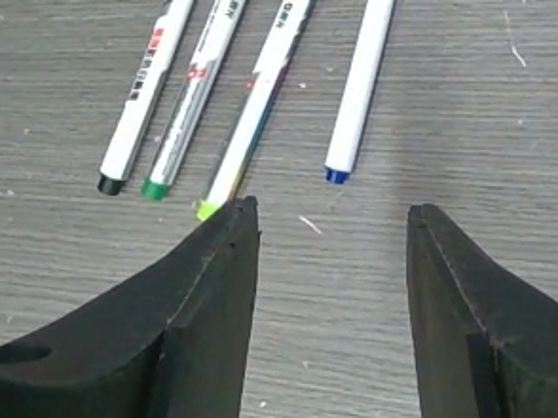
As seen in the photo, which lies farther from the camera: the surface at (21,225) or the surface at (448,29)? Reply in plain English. Measured from the camera, the farther of the surface at (21,225) and the surface at (448,29) is the surface at (21,225).
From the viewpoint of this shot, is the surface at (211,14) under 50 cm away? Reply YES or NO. YES.
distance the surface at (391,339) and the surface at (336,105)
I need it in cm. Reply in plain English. The distance of the surface at (391,339) from the surface at (336,105) is about 8.6 cm.
